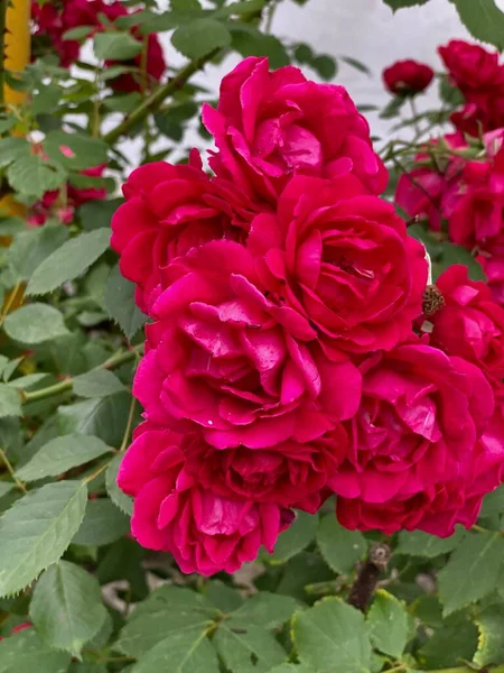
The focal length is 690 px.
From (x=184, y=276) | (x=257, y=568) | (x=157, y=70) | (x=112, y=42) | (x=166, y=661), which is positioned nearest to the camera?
(x=184, y=276)

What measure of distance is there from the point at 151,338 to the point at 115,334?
2.34ft

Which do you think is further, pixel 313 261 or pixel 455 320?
pixel 455 320

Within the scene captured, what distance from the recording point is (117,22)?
27.8 inches

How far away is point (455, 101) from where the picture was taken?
112cm

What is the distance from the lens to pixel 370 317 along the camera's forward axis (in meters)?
0.31

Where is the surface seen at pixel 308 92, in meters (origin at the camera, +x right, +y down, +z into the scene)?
(0.03, -0.12, 0.34)

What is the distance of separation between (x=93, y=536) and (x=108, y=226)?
299 millimetres

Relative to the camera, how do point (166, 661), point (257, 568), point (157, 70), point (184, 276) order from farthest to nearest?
point (257, 568) > point (157, 70) > point (166, 661) > point (184, 276)

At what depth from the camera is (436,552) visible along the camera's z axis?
537mm

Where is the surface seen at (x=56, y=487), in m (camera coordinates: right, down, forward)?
(-0.13, 0.10, 0.46)

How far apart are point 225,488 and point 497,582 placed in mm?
271

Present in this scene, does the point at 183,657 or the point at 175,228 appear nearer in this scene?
the point at 175,228

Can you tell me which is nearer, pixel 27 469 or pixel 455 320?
pixel 455 320

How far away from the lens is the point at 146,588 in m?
0.88

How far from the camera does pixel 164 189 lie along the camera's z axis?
13.9 inches

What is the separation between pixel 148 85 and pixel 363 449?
69 cm

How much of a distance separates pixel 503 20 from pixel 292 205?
31 cm

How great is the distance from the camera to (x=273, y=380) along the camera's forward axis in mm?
303

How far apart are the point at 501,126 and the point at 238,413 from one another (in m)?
0.52

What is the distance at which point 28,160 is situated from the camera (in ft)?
2.02

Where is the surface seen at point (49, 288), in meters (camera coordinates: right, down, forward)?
(-0.15, -0.04, 0.51)

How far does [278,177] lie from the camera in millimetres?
334
